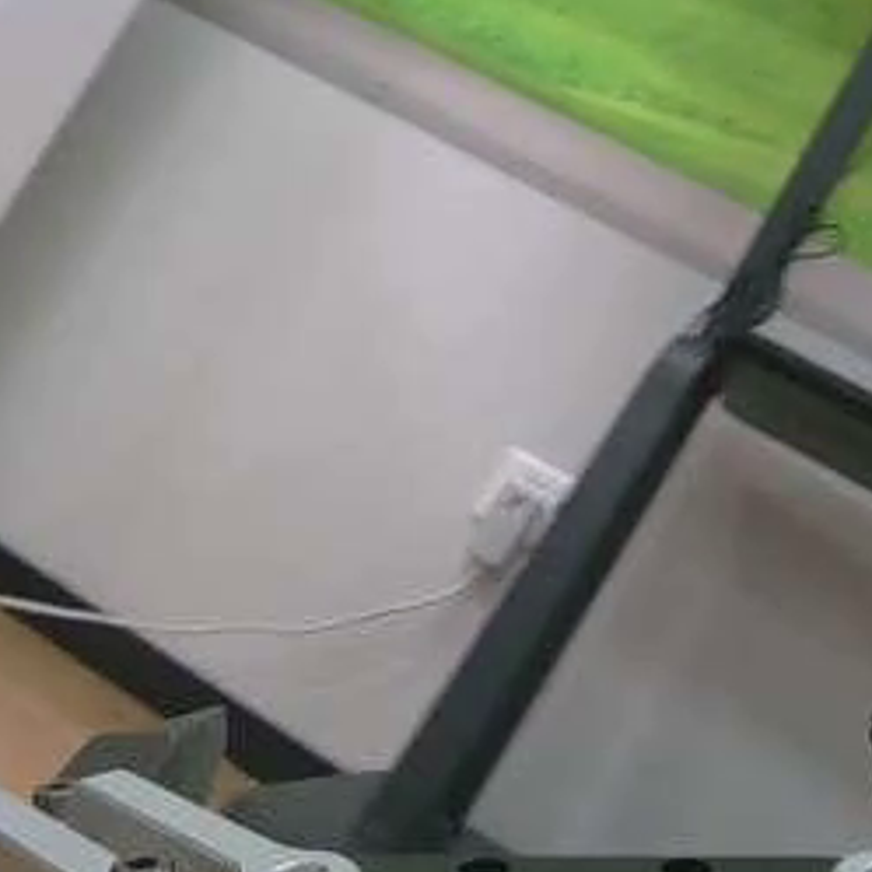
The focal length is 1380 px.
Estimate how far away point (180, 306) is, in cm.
151.9
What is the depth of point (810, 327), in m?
1.401
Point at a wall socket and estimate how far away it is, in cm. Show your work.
Position in the image: (520, 502)
Endpoints: (481, 565), (542, 463)
Size in the image = √((542 − 481)² + (565 − 463)²) = 119 px
True size ≈ 12.5 cm
Distance = focal length × true size / size in the image = 1380 × 12.5 / 119 = 145.0 cm
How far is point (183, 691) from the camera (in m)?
1.425
